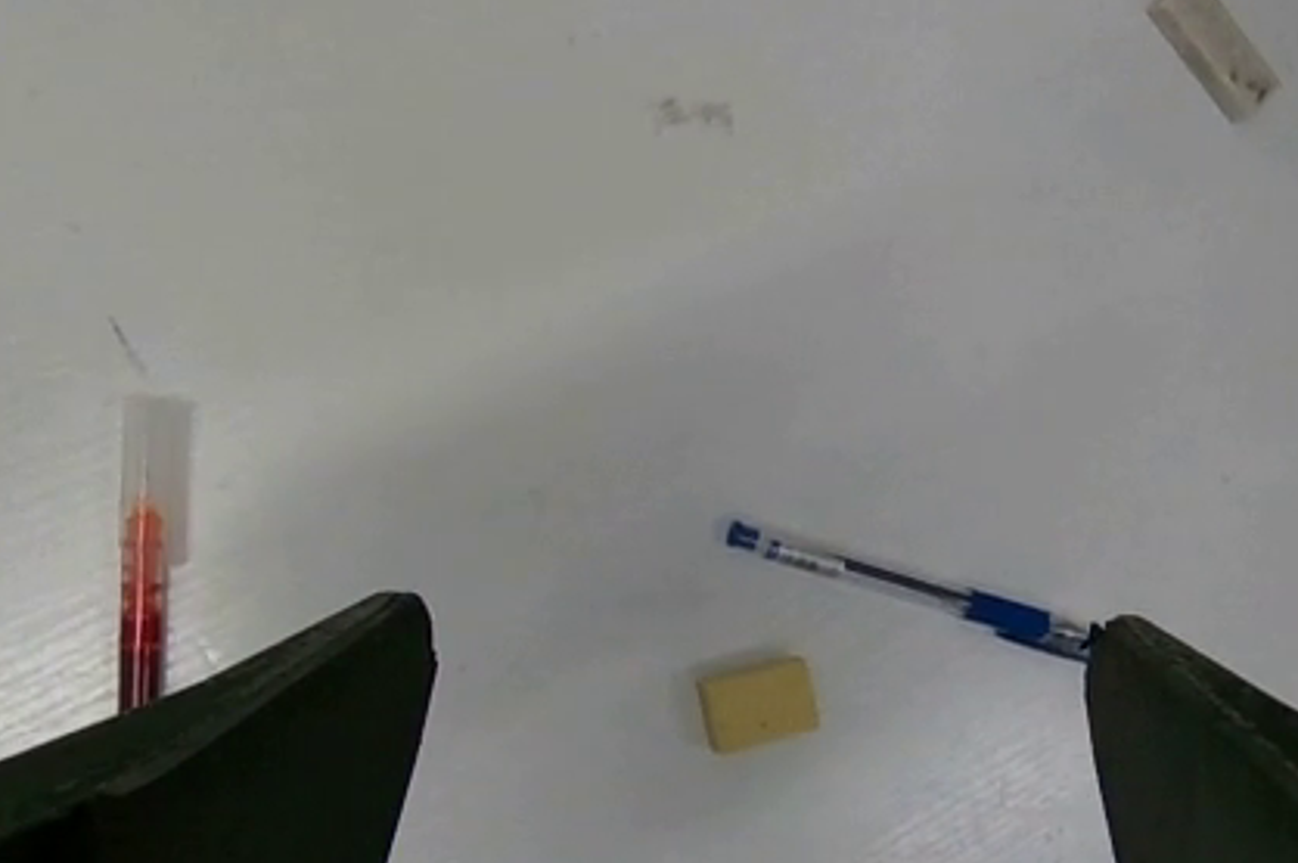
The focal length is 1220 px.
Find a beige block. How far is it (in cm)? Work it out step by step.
Position in the image: (762, 703)
Opposite edges: (703, 719), (812, 693)
Size in the image = √((812 − 703)² + (719 − 693)²) = 112 px
True size ≈ 3.4 cm
Depth = focal length × true size / size in the image = 1220 × 3.4 / 112 = 37.0 cm
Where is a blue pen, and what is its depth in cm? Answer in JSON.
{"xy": [1026, 625], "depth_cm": 40.4}
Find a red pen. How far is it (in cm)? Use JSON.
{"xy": [156, 420], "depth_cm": 32.0}
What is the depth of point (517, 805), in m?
0.347
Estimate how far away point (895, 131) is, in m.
0.403
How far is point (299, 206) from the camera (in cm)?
33.5
